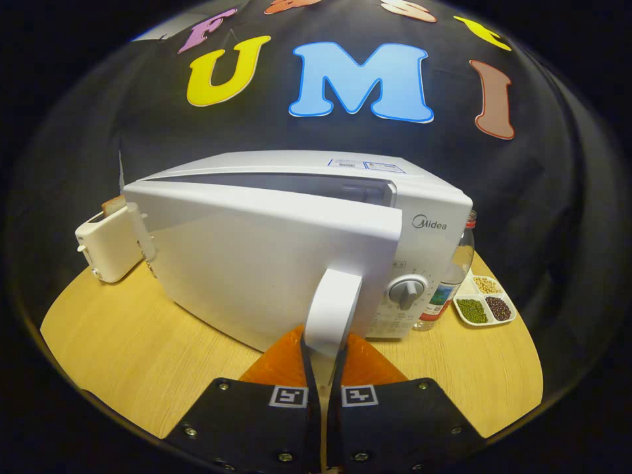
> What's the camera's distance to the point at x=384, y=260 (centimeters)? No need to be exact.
~11 cm
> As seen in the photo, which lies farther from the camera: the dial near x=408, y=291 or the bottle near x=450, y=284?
The bottle
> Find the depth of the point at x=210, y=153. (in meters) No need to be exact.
~0.58 m
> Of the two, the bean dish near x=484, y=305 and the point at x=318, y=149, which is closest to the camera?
The bean dish near x=484, y=305
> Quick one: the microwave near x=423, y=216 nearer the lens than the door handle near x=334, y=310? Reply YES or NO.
NO
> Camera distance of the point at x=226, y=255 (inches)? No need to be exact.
~6 in
